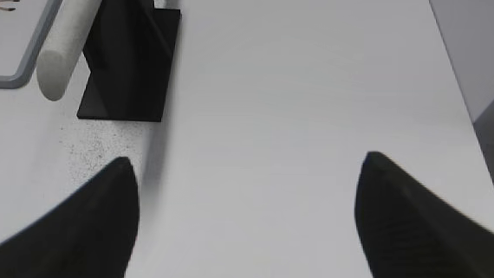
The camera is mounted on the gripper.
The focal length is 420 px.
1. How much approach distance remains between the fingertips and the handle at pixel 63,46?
About 15.5 cm, forward only.
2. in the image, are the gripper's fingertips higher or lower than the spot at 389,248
The gripper's fingertips are higher in the image.
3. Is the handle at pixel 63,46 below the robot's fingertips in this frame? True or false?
False.
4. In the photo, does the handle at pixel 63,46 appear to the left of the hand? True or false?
True.
